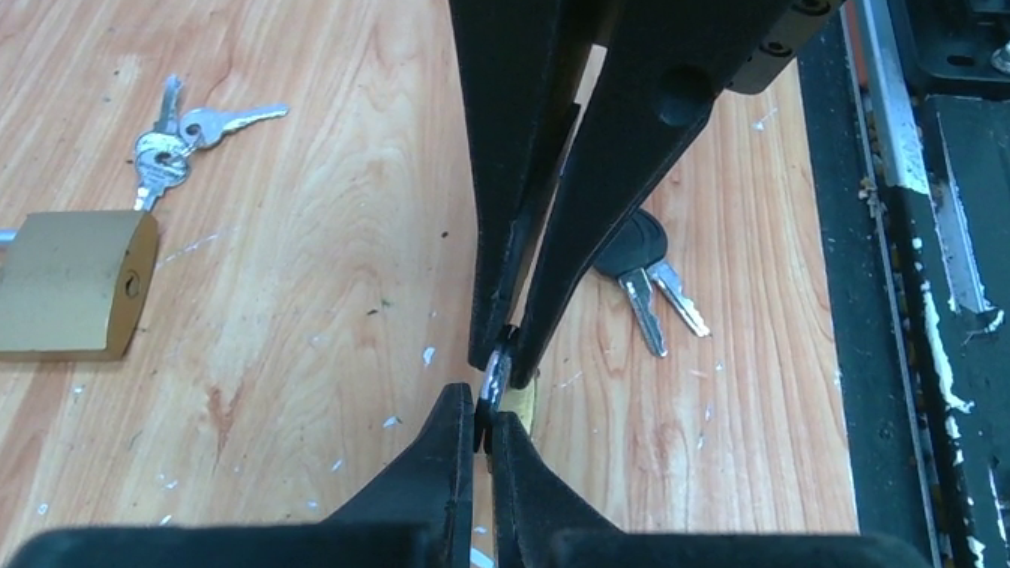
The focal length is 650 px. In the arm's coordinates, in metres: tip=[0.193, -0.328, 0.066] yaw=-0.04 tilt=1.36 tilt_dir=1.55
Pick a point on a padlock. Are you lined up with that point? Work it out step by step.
Padlock: at (74, 272)
Going straight down, the gripper lands at: (505, 486)
Offset right in the picture ≈ -0.147 m
Offset up in the picture ≈ 0.065 m
Picture right, in the arm's axes = (cos(yaw), sin(yaw)) = (cos(-0.04), sin(-0.04)) = (0.999, -0.040)
Picture up, in the arm's axes = (-sin(yaw), cos(yaw)) = (0.040, 0.999)
Move = offset right × picture right + offset up × picture up = -0.147 × (0.999, -0.040) + 0.065 × (0.040, 0.999) = (-0.144, 0.071) m
Target = tip + move = (0.193, -0.328) + (-0.144, 0.071) = (0.049, -0.257) m
Length of the move = √((-0.144)² + 0.071²) = 0.161 m
Lined up (within 0.02 m)? 0.161 ≥ 0.02, so no
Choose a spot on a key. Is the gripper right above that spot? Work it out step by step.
Key: at (206, 122)
Going straight down, the gripper lands at: (505, 486)
Offset right in the picture ≈ -0.125 m
Offset up in the picture ≈ 0.147 m
Picture right, in the arm's axes = (cos(yaw), sin(yaw)) = (cos(-0.04), sin(-0.04)) = (0.999, -0.040)
Picture up, in the arm's axes = (-sin(yaw), cos(yaw)) = (0.040, 0.999)
Move = offset right × picture right + offset up × picture up = -0.125 × (0.999, -0.040) + 0.147 × (0.040, 0.999) = (-0.119, 0.152) m
Target = tip + move = (0.193, -0.328) + (-0.119, 0.152) = (0.074, -0.176) m
Length of the move = √((-0.119)² + 0.152²) = 0.193 m
Lined up (within 0.02 m)? 0.193 ≥ 0.02, so no
